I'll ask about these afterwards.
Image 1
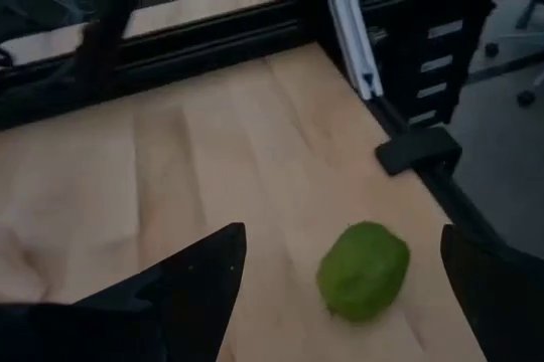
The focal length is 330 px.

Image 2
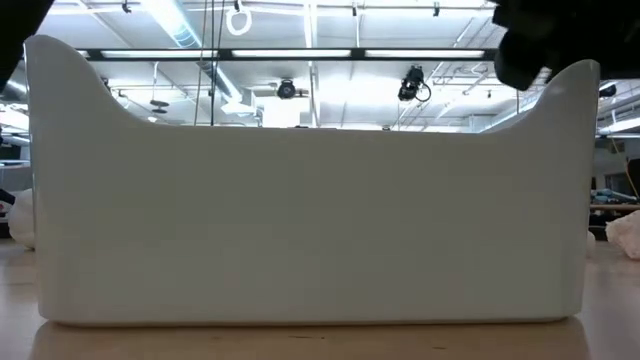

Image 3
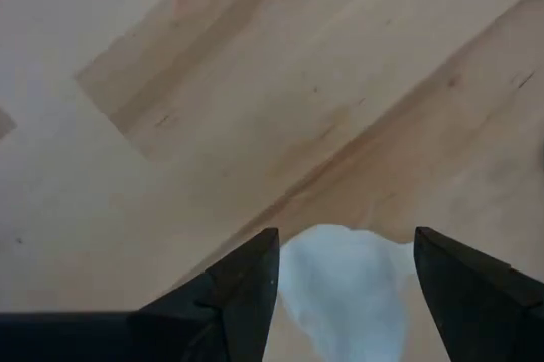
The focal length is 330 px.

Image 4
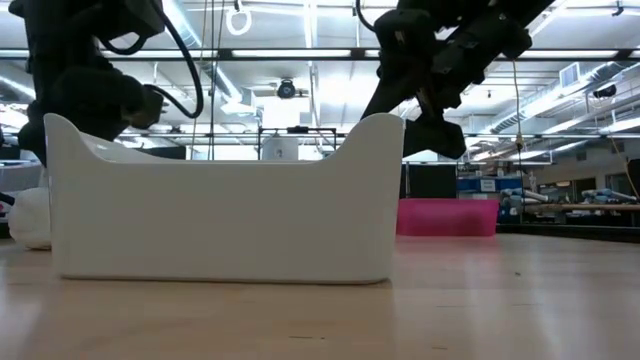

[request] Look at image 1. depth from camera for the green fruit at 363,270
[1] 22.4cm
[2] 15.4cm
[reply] [2] 15.4cm
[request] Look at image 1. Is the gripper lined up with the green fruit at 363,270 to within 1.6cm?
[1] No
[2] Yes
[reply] [1] No
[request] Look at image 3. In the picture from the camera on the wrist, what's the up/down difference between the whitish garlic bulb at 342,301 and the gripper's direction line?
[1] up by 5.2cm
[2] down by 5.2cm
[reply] [2] down by 5.2cm
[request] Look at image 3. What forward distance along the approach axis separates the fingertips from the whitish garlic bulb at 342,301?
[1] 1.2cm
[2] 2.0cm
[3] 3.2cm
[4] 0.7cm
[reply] [3] 3.2cm
